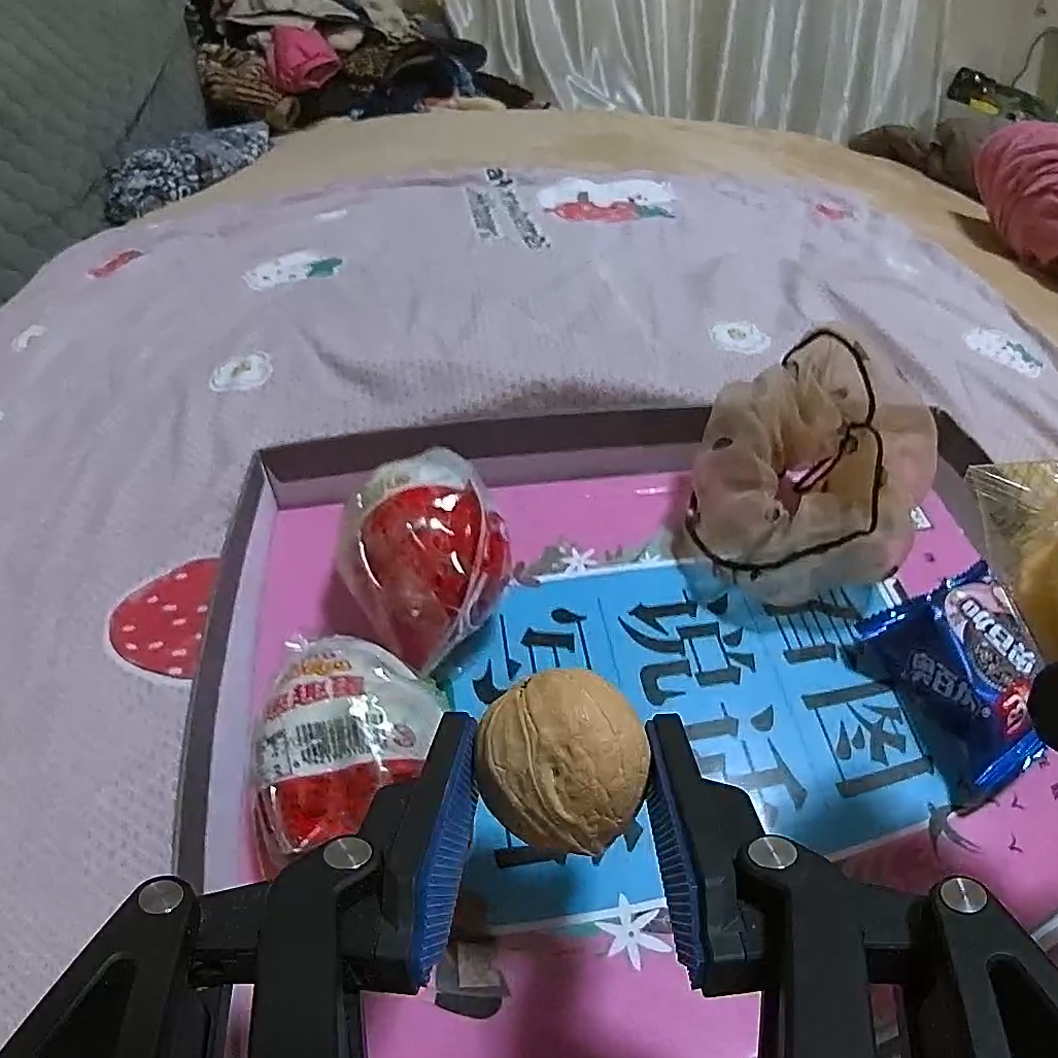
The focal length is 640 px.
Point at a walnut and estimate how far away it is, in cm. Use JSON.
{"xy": [562, 760], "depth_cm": 10.2}
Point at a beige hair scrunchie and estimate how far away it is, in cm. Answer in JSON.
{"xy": [815, 479], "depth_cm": 21.7}
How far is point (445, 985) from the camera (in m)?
0.132
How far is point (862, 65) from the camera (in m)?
1.853
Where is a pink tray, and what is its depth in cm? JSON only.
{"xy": [236, 582], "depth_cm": 19.0}
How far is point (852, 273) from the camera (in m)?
0.427
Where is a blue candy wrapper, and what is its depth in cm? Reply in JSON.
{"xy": [964, 664], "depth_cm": 17.1}
